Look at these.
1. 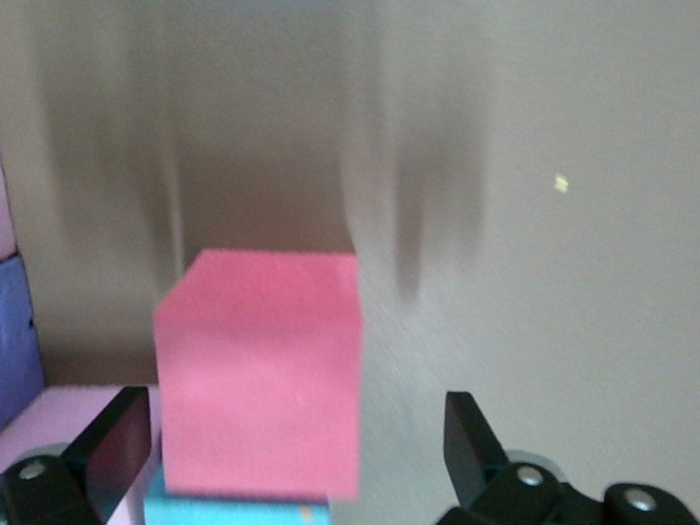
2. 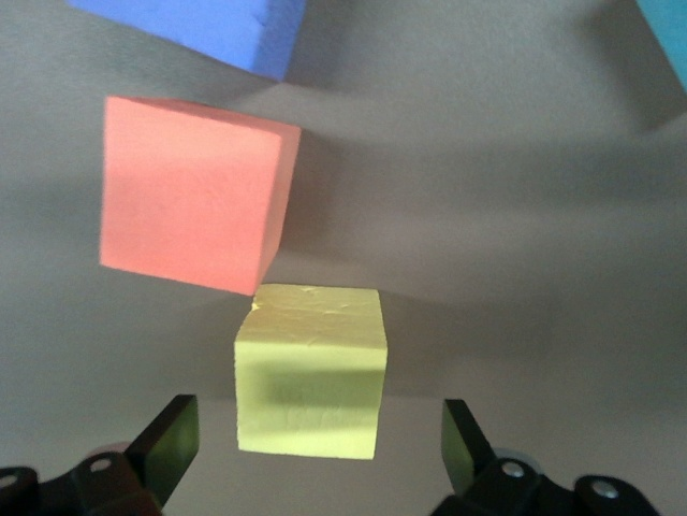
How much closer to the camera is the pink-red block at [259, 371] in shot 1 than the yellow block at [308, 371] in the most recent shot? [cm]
4
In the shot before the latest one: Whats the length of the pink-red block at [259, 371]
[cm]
8
